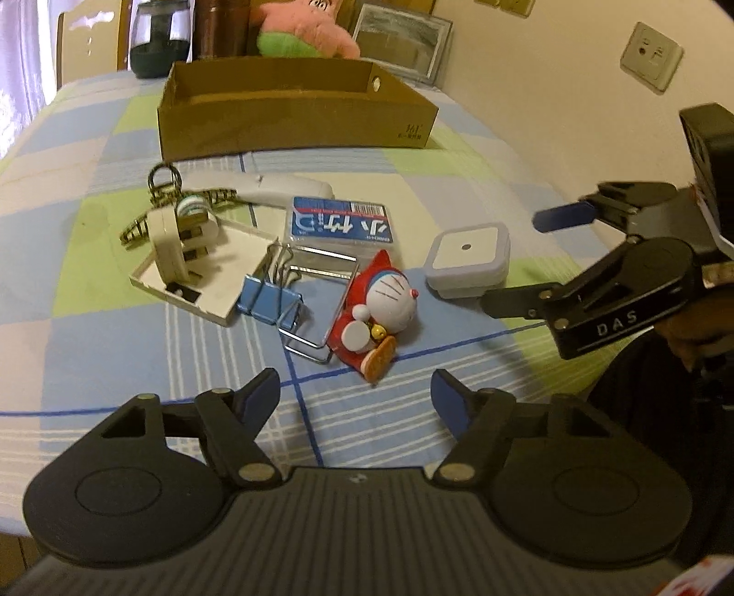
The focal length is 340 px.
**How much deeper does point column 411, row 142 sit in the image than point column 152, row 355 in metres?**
about 0.233 m

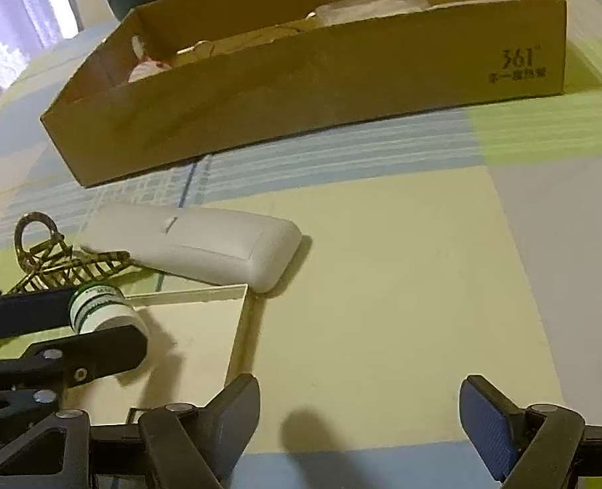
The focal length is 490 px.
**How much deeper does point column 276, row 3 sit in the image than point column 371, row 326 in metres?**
about 0.242 m

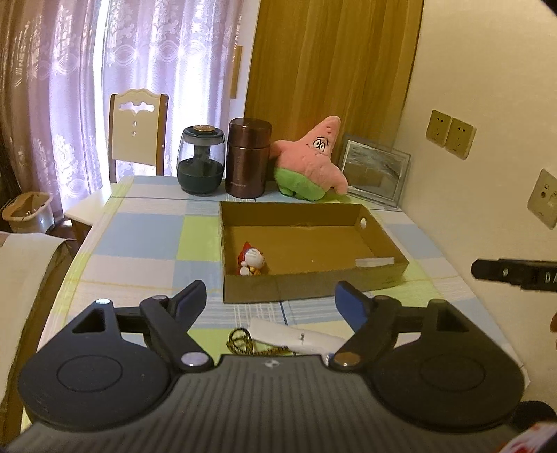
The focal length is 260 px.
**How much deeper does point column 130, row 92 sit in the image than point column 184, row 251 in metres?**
about 0.583 m

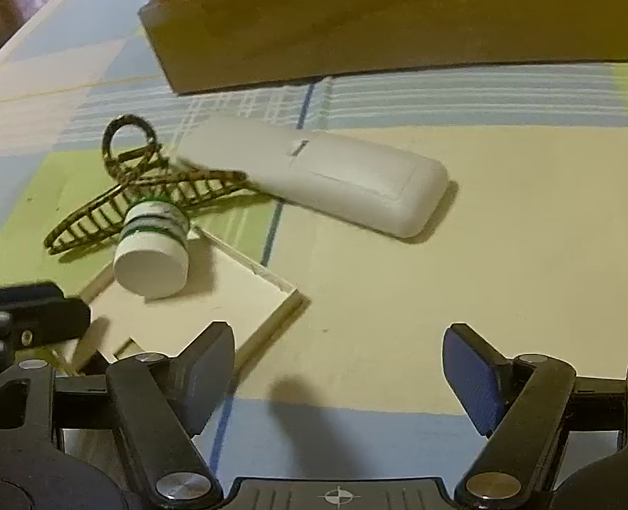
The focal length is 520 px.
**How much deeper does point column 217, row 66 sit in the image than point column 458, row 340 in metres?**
about 0.185 m

